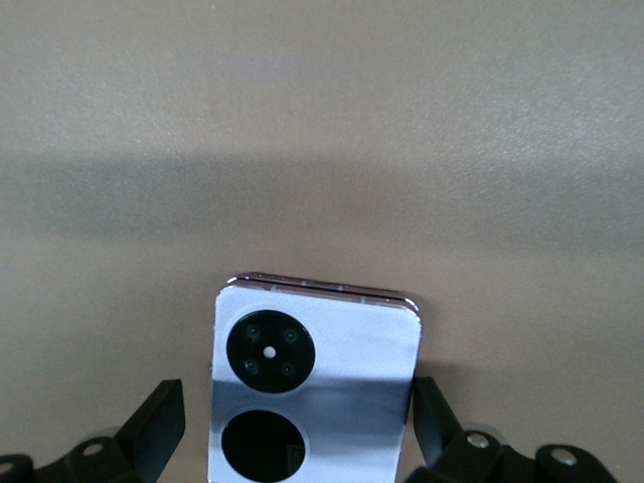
What's the range from the camera to the lavender phone near x=314, y=387? Report lengths in centimetres. Roughly is fine.
14 cm.
what depth is the surface at x=490, y=48 at
Report lengths in centimetres. Roughly is fine.
13 cm.
please estimate depth for the surface at x=115, y=416
Report lengths in centimetres. Roughly is fine.
17 cm.
How far does the surface at x=129, y=191 lie from the point of view of this shot? Report lengths in centimetres. Roughly is fine.
15 cm.
